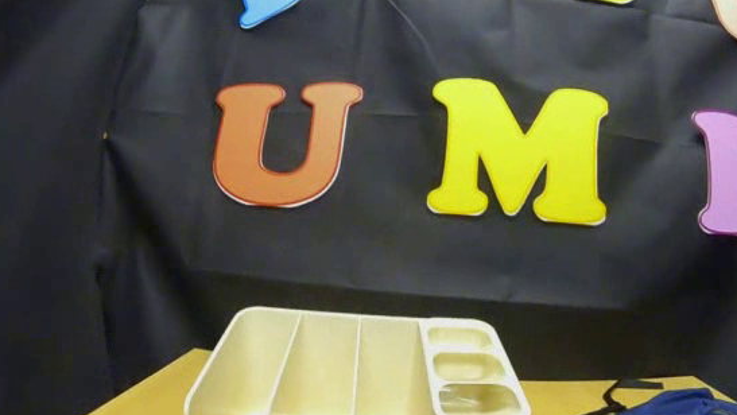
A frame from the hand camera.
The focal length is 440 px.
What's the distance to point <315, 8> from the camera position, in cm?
86.3
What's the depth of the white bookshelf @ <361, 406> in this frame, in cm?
53.1
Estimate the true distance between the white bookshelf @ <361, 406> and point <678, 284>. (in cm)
65.4
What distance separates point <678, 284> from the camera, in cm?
66.5
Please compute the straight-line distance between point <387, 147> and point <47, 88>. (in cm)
72.1
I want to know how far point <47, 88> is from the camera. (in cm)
66.4
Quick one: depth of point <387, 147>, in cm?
79.1
